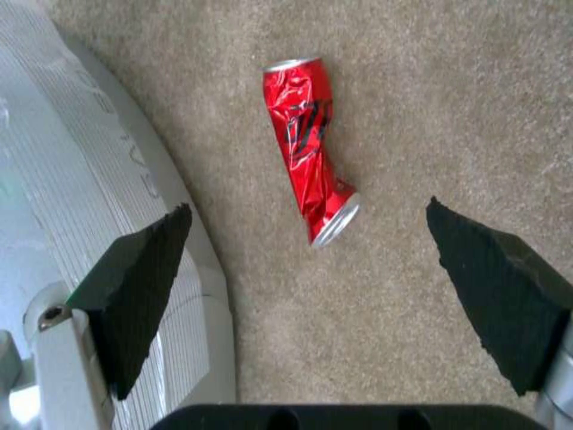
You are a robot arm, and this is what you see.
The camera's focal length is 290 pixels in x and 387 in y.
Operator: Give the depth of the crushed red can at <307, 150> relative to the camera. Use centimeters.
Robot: Depth: 24.9 centimeters.
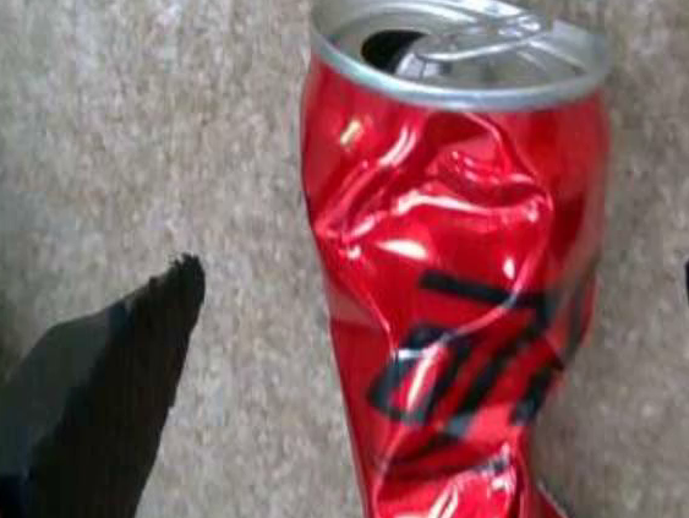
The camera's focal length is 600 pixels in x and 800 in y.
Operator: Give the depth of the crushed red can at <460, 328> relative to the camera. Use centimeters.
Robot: Depth: 9.9 centimeters.
